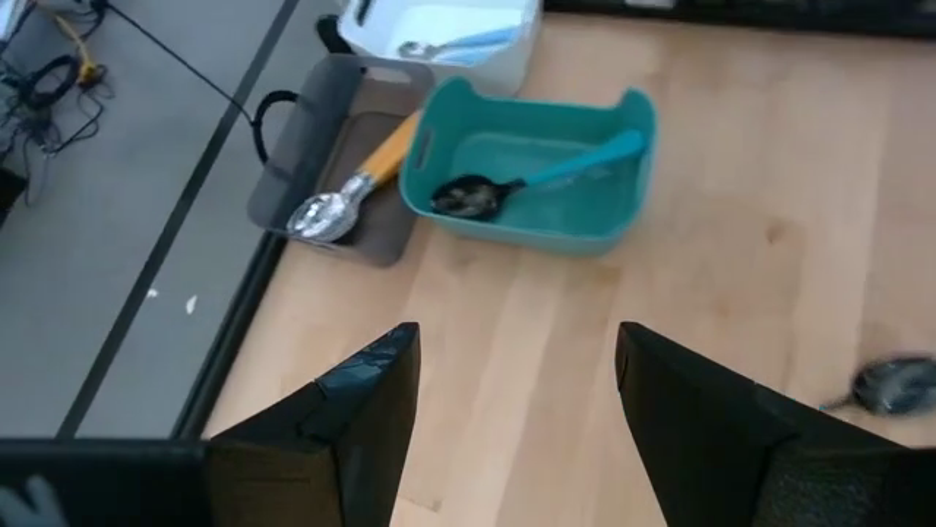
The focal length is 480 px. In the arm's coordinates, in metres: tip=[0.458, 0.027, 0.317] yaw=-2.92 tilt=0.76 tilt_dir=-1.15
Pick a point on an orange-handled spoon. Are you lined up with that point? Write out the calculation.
Orange-handled spoon: at (359, 179)
Where the gripper would land if lowered straight down: (555, 431)
Gap right in the picture ~ -0.188 m
Gap up in the picture ~ 0.253 m
Picture right, in the arm's axes = (cos(yaw), sin(yaw)) = (cos(-2.92), sin(-2.92)) = (-0.976, -0.220)
Picture up, in the arm's axes = (-sin(yaw), cos(yaw)) = (0.220, -0.976)
Move = gap right * picture right + gap up * picture up = -0.188 * (-0.976, -0.220) + 0.253 * (0.220, -0.976) = (0.239, -0.206) m
New position = tip + move = (0.458, 0.027) + (0.239, -0.206) = (0.697, -0.179) m
Distance to move = sqrt(0.239**2 + (-0.206)**2) = 0.316 m
Lined up (within 0.02 m)? 0.316 >= 0.02, so no
